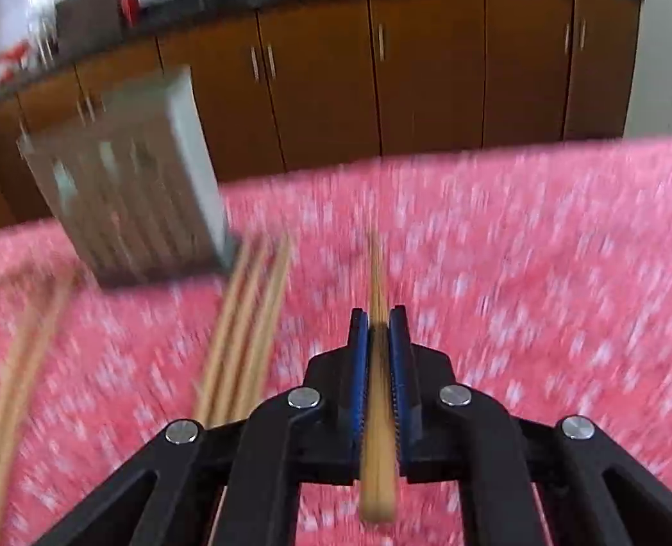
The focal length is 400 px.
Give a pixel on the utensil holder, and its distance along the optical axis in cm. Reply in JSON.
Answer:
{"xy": [136, 182], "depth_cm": 23.1}

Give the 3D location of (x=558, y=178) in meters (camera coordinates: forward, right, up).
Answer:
(0.329, 0.213, 0.087)

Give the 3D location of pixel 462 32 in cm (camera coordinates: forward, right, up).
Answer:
(112.5, 42.3, 82.0)

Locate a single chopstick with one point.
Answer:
(376, 271)

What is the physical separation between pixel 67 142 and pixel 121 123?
4.5 cm

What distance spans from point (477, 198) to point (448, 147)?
124.3 centimetres

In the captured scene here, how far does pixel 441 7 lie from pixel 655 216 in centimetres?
115.7

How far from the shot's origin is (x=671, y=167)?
0.32 m

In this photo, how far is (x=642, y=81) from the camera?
1.14 m

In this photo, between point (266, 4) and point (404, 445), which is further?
point (266, 4)

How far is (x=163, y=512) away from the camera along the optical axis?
0.05 meters

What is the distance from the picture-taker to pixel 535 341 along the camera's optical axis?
0.21 m

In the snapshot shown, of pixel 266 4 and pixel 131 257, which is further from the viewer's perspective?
pixel 266 4

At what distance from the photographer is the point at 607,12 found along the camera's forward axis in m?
1.01

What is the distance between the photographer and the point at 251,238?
32.2 centimetres

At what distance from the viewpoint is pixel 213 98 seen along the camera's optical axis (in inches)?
49.78

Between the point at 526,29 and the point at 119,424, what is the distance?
1540 mm

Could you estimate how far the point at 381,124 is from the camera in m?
1.37

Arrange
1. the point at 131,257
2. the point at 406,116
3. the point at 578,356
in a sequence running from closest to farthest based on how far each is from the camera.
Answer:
the point at 578,356 < the point at 131,257 < the point at 406,116
